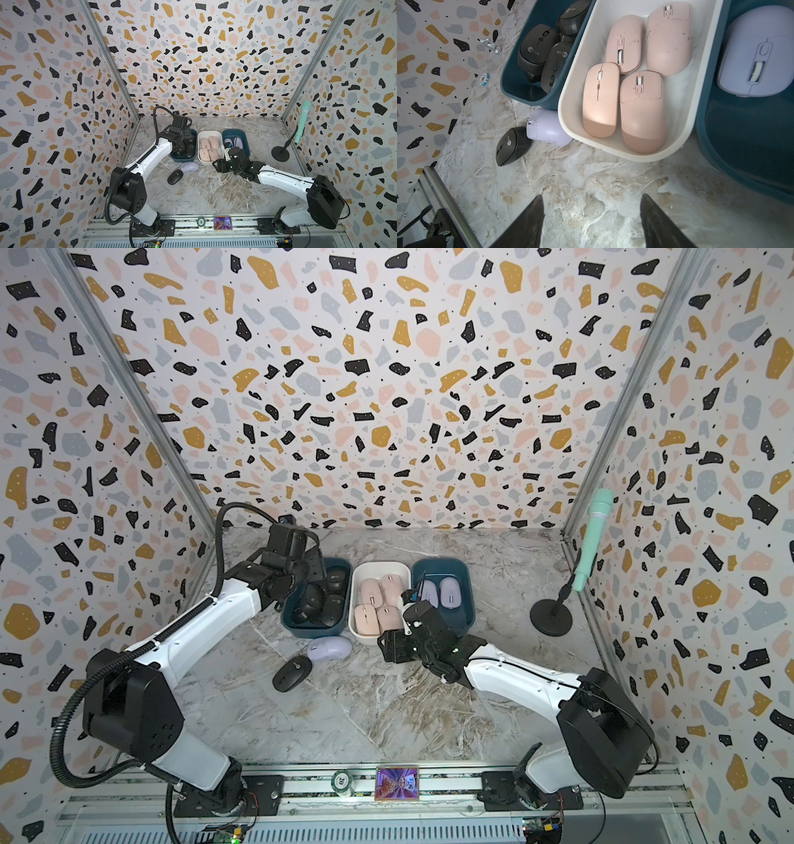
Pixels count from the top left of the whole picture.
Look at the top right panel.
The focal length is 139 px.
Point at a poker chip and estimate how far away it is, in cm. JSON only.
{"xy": [484, 79], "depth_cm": 44.1}
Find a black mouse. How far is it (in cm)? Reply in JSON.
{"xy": [512, 146], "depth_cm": 27.1}
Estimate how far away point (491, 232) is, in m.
0.275
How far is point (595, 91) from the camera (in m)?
0.211
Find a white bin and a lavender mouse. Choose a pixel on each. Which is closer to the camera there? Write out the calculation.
White bin: at (568, 103), depth ≈ 20.7 cm
Lavender mouse: at (546, 130), depth ≈ 23.7 cm
Compare the depths: 20.7 < 23.7
Answer: white bin
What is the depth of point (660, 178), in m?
0.180
